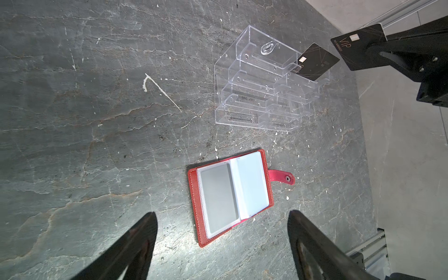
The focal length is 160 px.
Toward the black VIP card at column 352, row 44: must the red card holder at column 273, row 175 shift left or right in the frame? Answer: right
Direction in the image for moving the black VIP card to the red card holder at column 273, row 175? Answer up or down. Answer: down
